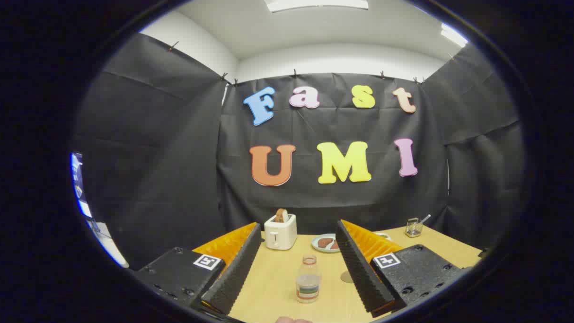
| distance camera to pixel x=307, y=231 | 88 centimeters. |
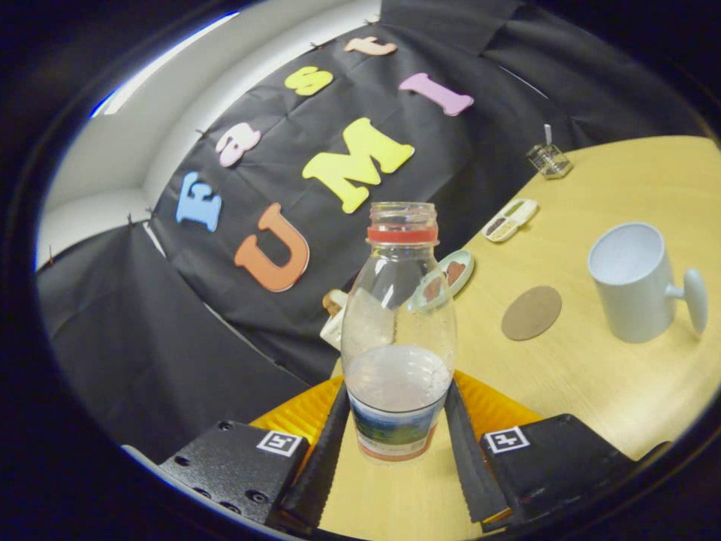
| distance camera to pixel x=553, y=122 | 61 centimeters. |
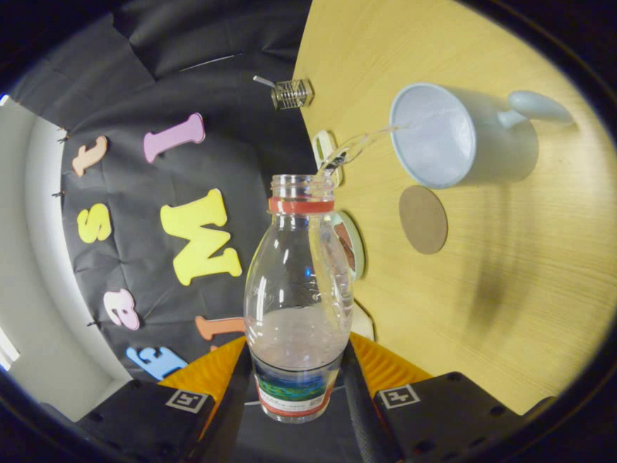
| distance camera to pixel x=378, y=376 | 8 centimeters. |
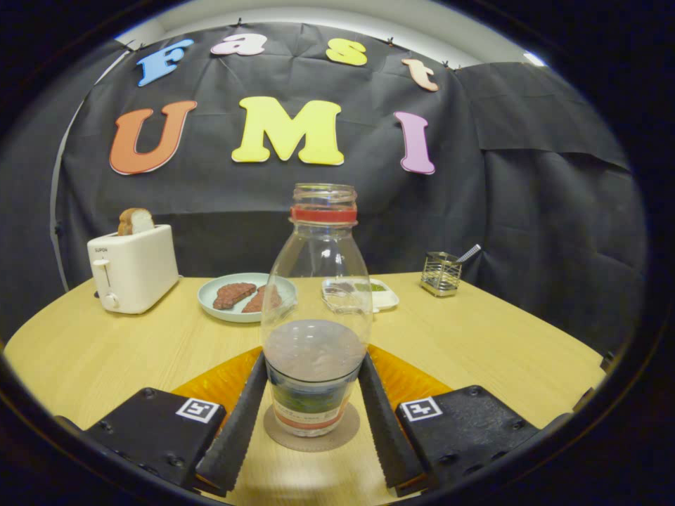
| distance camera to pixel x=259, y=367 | 11 centimeters. |
